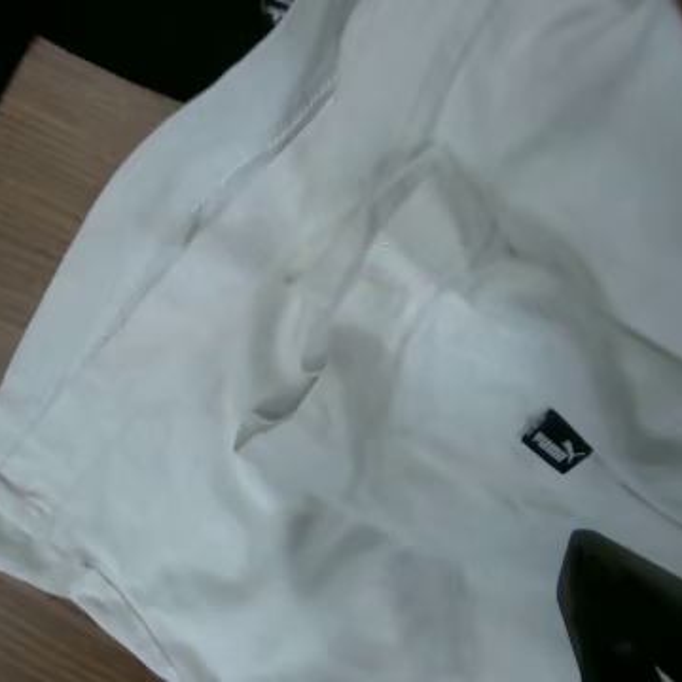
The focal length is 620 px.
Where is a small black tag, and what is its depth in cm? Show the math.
Pixel: (552, 438)
Opposite edges: (534, 421), (577, 464)
Apparent size = √((577 - 534)² + (464 - 421)²) = 61 px
Real size ≈ 2.0 cm
Depth = focal length · real size / apparent size = 620 · 2.0 / 61 = 20.3 cm
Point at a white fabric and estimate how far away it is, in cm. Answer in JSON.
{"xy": [470, 224], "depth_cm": 17.5}
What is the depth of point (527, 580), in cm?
20.8
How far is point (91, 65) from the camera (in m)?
0.18
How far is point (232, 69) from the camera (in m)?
0.17
